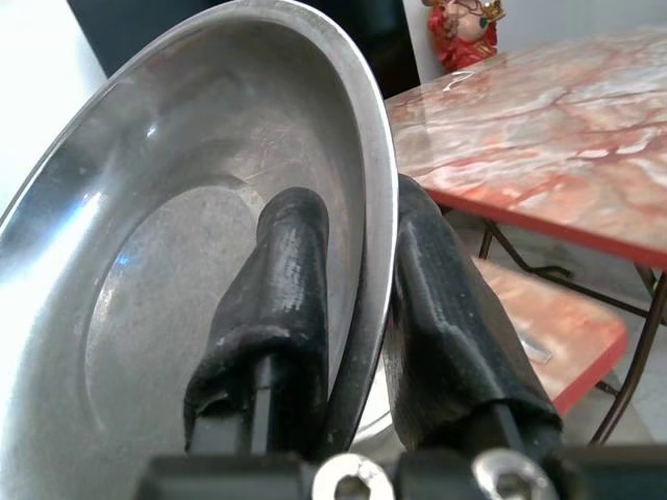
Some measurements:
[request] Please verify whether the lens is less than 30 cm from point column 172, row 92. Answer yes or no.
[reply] Yes.
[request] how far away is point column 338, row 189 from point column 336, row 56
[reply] I get 3.2 cm.
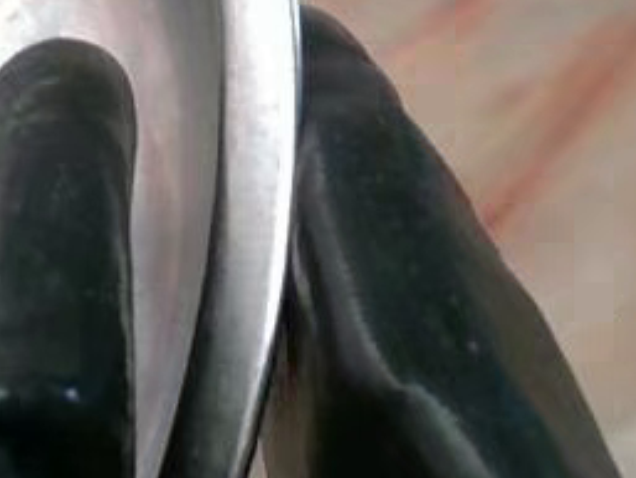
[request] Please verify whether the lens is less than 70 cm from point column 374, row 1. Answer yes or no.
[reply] Yes.
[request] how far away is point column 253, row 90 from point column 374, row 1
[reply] I get 37.9 cm.
